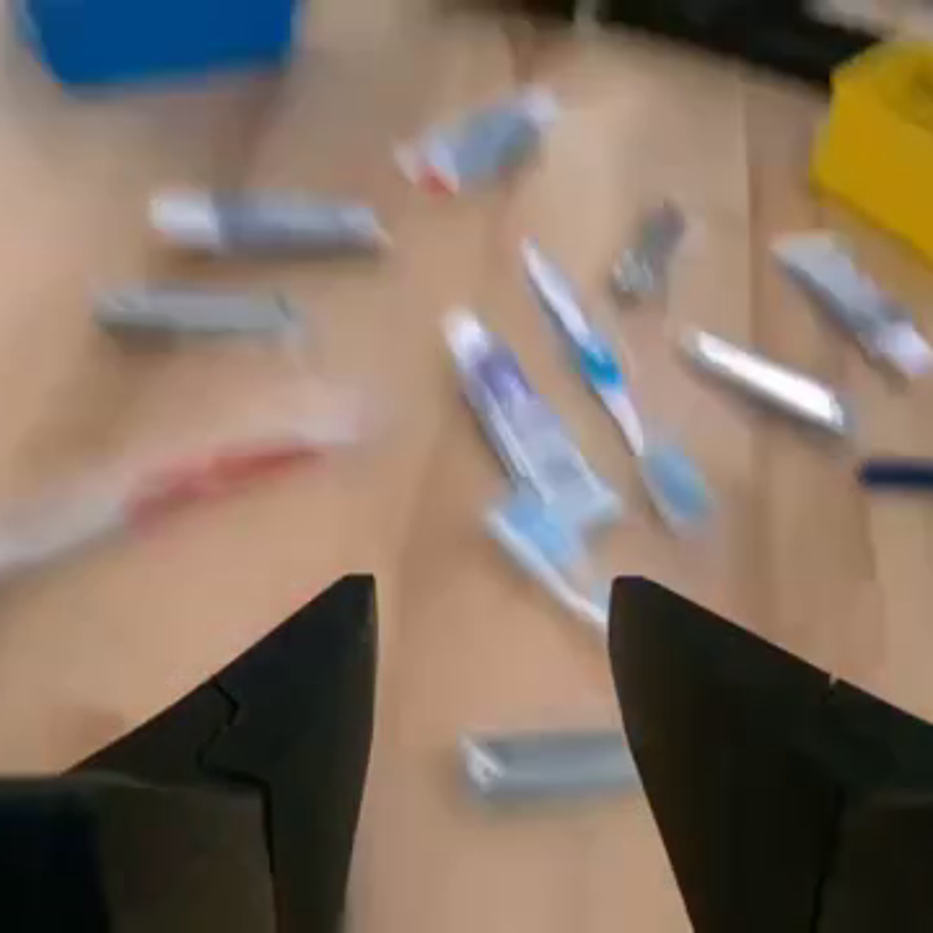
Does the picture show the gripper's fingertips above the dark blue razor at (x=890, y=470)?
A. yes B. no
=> B. no
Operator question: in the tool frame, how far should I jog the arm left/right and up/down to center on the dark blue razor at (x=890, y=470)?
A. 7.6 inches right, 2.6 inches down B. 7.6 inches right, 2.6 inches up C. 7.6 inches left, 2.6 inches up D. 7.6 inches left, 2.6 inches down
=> A. 7.6 inches right, 2.6 inches down
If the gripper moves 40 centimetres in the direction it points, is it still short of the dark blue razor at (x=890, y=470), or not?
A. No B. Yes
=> A. No
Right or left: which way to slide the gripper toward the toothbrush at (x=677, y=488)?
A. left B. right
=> B. right
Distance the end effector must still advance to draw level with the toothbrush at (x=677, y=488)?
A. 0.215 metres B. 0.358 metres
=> A. 0.215 metres
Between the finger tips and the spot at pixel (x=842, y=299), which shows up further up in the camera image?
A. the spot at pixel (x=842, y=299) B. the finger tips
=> A. the spot at pixel (x=842, y=299)
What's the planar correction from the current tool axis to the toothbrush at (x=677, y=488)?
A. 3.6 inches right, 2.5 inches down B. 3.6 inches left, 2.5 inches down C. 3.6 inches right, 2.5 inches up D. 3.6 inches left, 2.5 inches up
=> A. 3.6 inches right, 2.5 inches down
